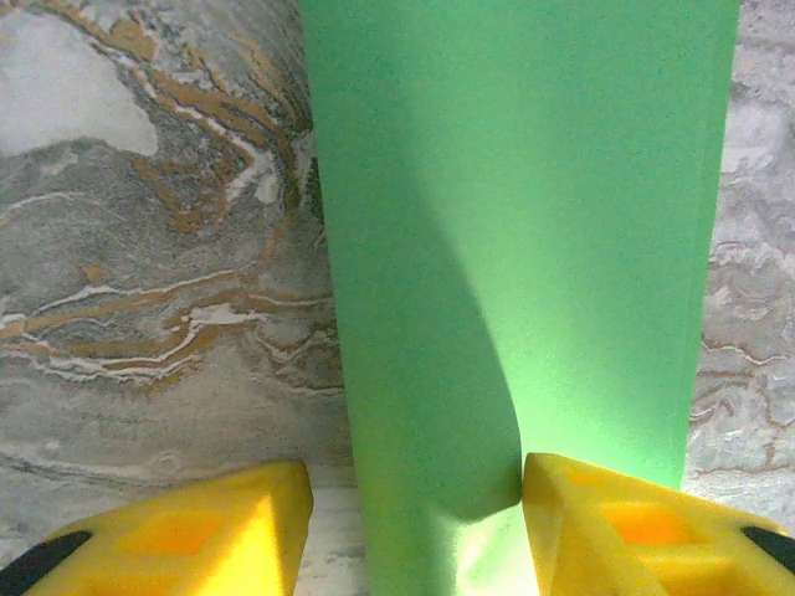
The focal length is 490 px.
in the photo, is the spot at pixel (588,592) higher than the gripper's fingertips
no
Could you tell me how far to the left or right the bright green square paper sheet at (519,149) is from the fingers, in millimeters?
right by 19 mm
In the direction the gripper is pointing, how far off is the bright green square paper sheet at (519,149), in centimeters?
2.1 cm
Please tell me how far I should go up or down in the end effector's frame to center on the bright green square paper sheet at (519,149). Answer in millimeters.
up by 58 mm
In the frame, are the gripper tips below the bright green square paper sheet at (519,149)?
yes
